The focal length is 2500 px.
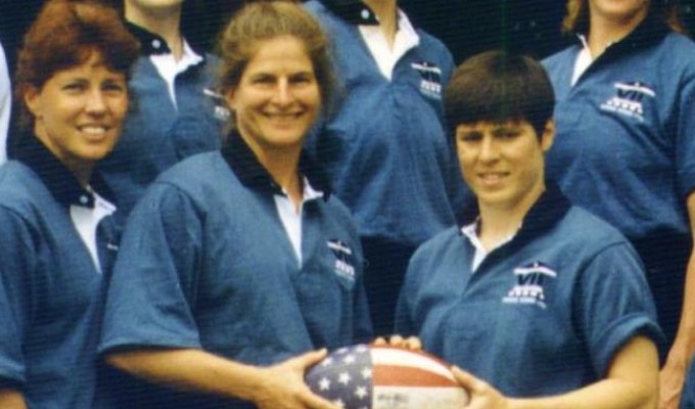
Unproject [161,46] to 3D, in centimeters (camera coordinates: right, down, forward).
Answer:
(-36, -31, 489)

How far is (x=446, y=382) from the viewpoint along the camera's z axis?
4.29 metres

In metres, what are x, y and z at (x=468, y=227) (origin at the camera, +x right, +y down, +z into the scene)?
(0.22, 0.04, 4.63)

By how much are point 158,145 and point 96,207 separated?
27cm

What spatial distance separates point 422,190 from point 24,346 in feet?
2.93

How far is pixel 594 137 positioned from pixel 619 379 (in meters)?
0.57

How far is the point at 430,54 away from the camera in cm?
499

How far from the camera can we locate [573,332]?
4.43m

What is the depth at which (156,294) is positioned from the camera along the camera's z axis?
446cm

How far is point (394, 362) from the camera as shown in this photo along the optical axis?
14.1ft

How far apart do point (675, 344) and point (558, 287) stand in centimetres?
36

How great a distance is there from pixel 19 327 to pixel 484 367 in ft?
2.71

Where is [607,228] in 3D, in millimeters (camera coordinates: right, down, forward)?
(470, 43, 4512)

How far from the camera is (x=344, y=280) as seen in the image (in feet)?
15.2

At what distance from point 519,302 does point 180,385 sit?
624 millimetres

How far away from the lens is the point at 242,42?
4605 millimetres

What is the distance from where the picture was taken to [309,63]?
4621 millimetres

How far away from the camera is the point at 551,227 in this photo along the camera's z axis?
4.51 meters
